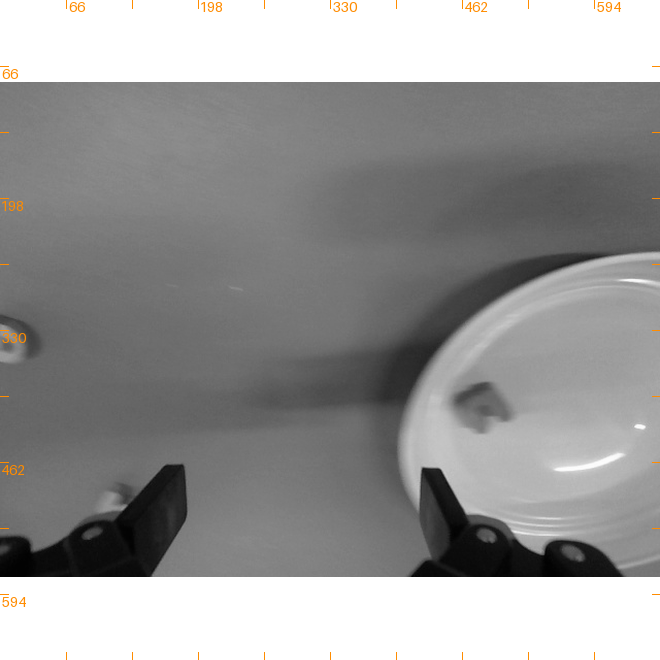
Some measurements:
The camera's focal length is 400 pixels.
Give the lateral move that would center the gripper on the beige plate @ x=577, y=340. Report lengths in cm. 13.6 right
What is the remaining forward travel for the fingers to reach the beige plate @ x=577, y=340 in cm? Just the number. 4.2
